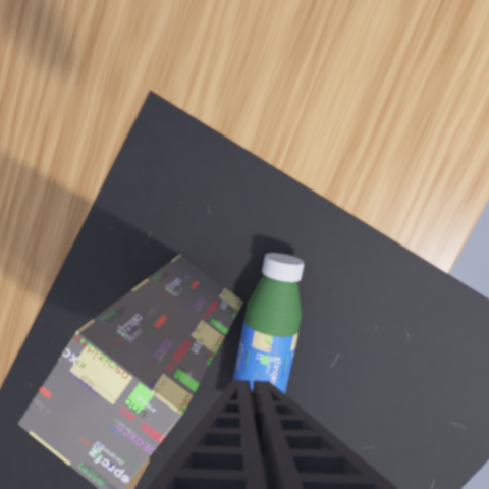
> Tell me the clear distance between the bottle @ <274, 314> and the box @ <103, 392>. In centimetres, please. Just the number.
0.6
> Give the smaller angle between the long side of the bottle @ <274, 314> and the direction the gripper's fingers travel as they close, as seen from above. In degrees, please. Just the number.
82
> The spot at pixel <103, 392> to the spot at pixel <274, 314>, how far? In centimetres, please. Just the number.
15.7
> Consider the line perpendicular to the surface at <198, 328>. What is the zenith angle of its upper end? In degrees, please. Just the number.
90
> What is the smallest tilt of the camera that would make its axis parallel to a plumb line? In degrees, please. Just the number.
15
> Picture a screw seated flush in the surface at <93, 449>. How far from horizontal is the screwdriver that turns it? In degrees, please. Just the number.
90
